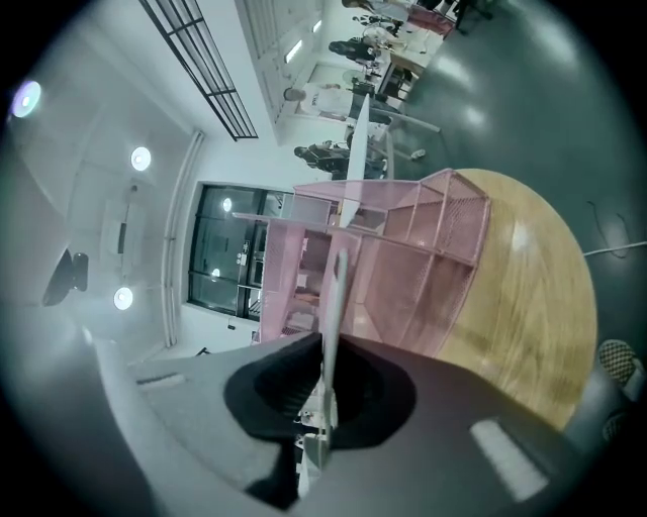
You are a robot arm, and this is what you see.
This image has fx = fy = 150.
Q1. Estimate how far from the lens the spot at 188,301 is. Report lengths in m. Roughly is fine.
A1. 3.4 metres.

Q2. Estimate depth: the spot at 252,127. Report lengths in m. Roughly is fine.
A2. 2.7 metres.

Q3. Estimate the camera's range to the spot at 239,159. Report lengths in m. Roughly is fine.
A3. 3.2 metres.

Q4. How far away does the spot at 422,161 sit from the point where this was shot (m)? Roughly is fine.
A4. 1.2 metres.

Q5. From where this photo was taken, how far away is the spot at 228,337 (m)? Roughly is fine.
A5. 3.3 metres.

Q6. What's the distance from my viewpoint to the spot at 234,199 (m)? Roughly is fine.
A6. 3.5 metres.

